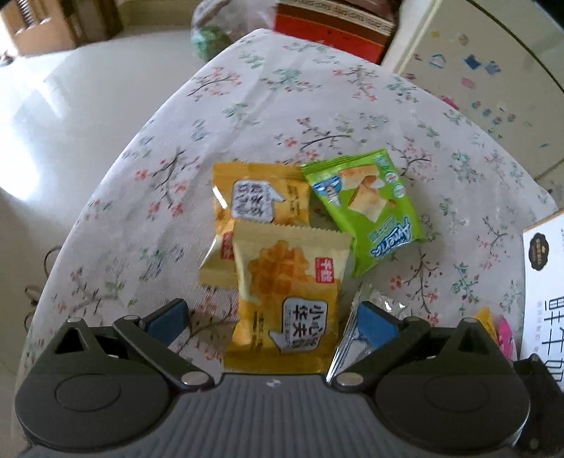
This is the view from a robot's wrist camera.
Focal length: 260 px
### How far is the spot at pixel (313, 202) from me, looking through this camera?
~172 millimetres

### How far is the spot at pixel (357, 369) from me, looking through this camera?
~66 millimetres

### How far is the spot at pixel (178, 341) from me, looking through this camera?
~138 millimetres

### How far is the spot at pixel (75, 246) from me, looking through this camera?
~149 millimetres

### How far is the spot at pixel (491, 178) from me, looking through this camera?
~207 millimetres

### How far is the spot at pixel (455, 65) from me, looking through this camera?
~181 millimetres

